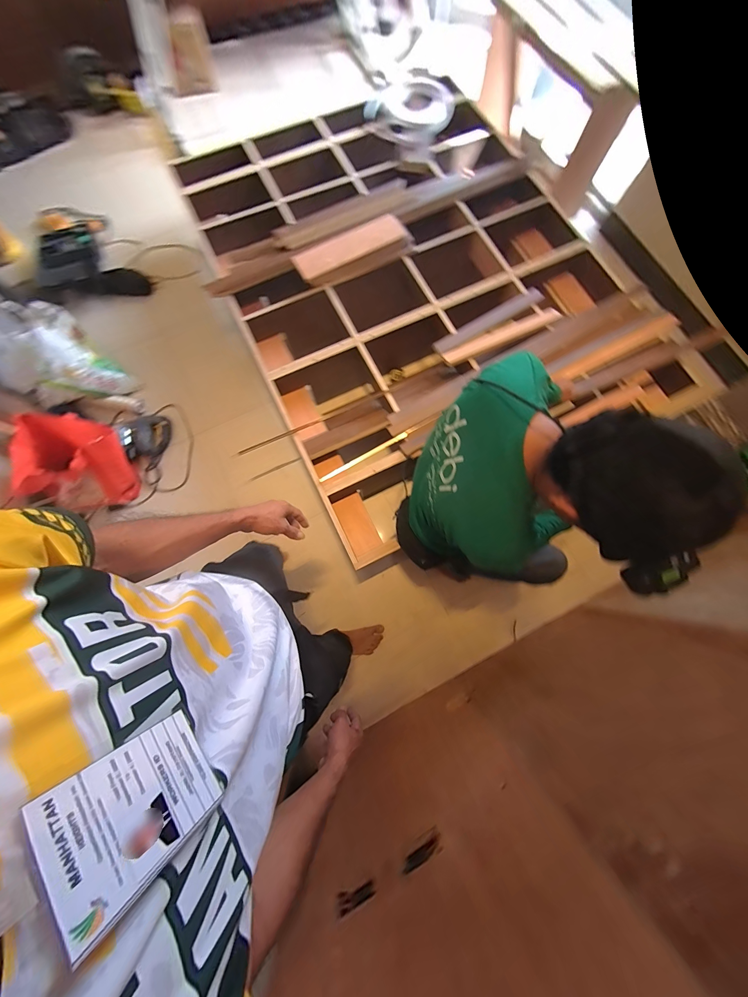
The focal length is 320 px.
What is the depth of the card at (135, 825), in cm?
16.2
